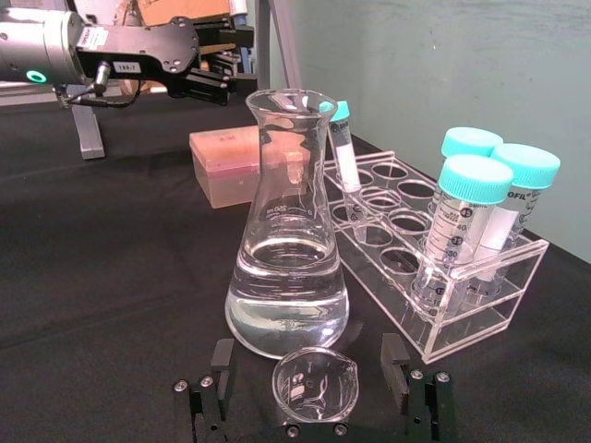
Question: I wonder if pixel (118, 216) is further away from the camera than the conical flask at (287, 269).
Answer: Yep

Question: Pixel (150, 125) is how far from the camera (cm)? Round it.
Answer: 57cm

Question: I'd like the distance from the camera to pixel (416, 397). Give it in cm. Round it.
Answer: 12cm

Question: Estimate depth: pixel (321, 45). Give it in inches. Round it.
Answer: 47in

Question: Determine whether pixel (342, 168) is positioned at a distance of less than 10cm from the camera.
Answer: Nope

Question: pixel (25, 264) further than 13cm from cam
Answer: Yep

